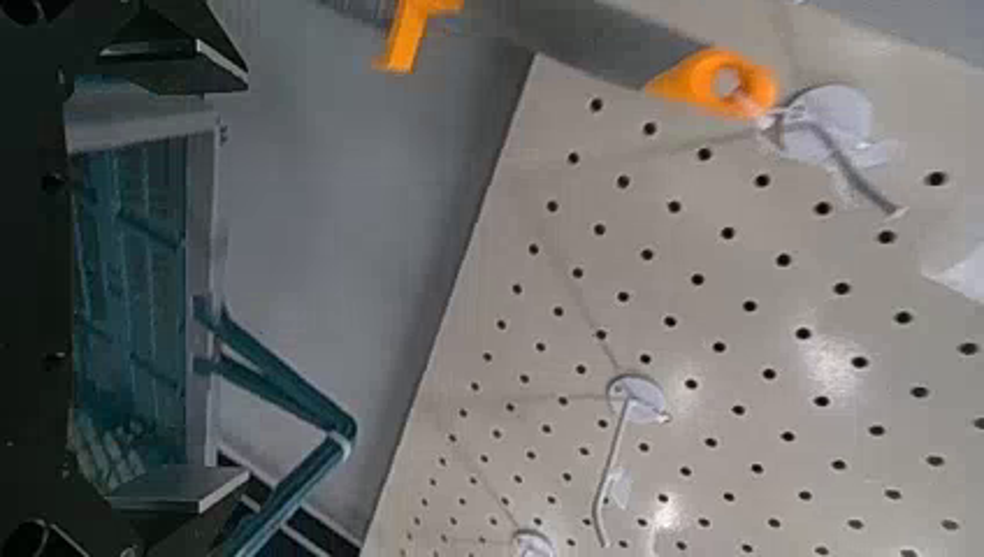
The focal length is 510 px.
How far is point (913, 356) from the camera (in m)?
0.235
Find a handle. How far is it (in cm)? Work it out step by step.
Pixel: (685, 84)
Opposite edges: (673, 67), (776, 98)
Size in pixels = sqrt((776 - 673)**2 + (98 - 67)**2) = 108 px
Physical size ~ 3.6 cm
Depth = focal length * physical size / size in pixels = 510 * 3.6 / 108 = 17.0 cm
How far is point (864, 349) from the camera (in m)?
0.242
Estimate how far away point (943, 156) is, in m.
0.203
